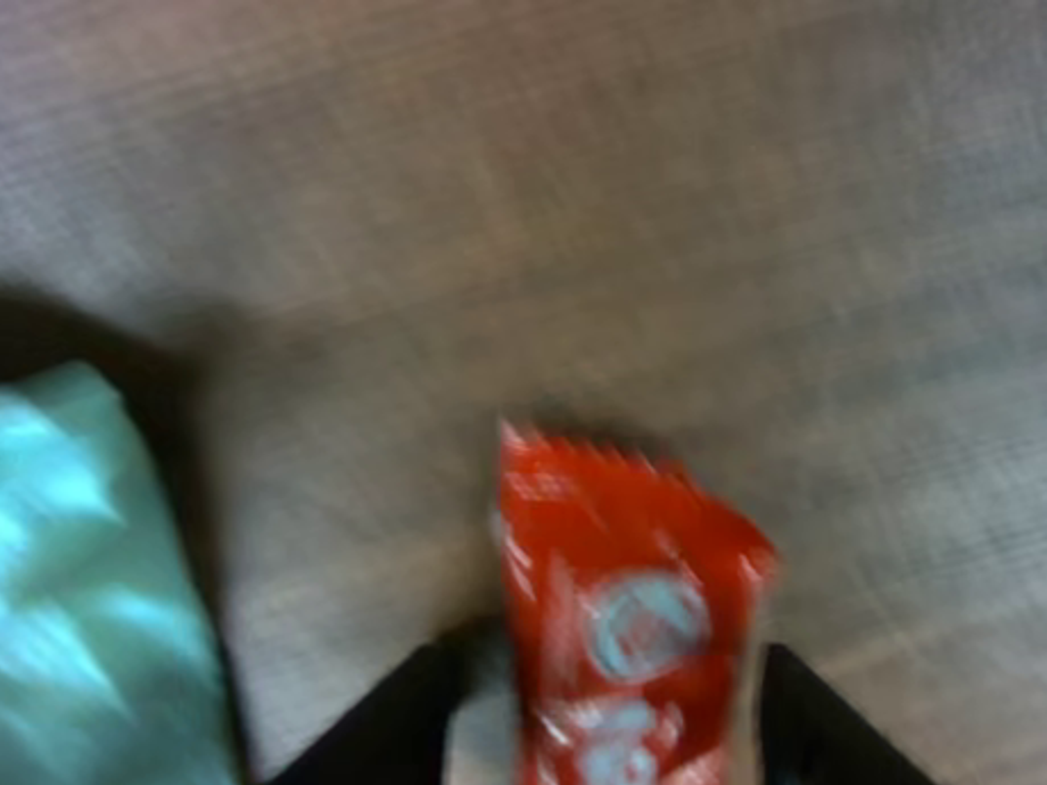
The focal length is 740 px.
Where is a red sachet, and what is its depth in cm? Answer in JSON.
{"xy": [638, 565], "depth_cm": 8.3}
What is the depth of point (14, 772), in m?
0.09
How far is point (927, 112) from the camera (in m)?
0.09
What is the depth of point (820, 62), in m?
0.08
